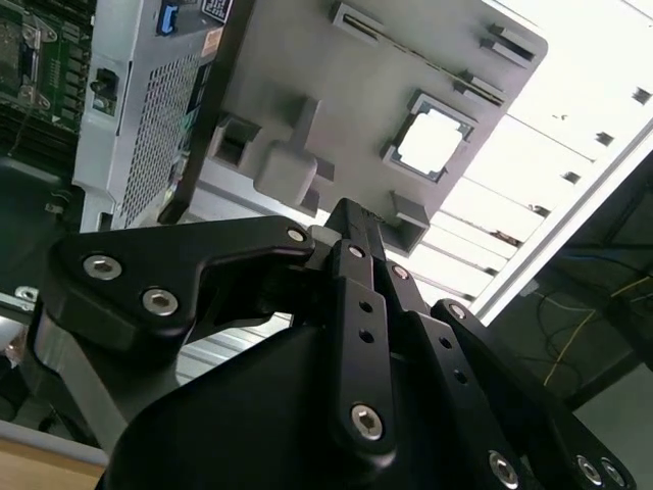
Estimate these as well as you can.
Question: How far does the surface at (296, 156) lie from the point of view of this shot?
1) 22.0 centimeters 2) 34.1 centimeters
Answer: 1

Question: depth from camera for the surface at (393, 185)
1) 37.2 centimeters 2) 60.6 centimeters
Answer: 1

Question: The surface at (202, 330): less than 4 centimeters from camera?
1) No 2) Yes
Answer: 1

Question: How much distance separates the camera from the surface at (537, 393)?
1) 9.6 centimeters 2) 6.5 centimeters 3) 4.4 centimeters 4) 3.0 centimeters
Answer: 1

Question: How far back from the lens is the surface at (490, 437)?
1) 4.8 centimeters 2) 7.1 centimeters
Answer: 2

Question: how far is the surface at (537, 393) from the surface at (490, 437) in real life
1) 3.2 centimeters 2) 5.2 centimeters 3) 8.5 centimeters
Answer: 1

